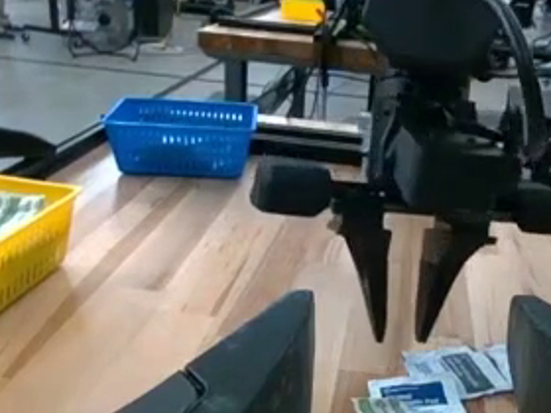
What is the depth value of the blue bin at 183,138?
approximately 65.9 cm
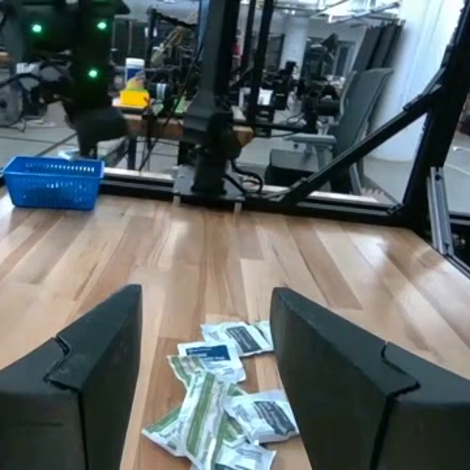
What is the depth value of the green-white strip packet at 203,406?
approximately 31.1 cm
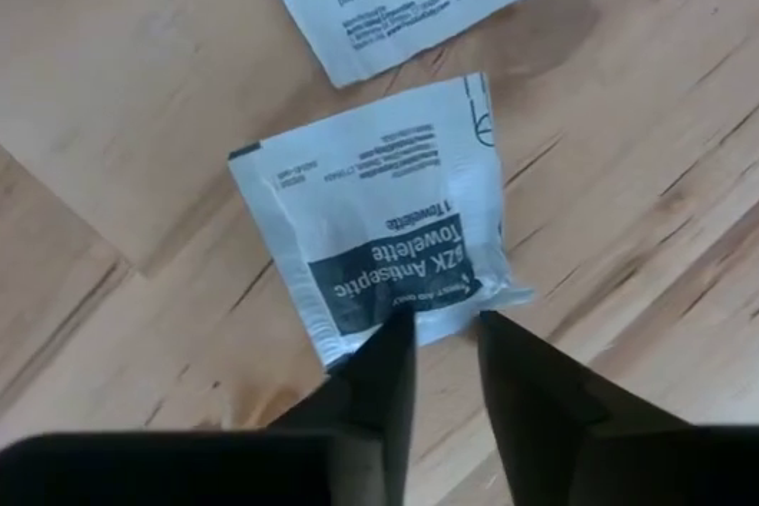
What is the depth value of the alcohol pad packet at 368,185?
approximately 10.2 cm
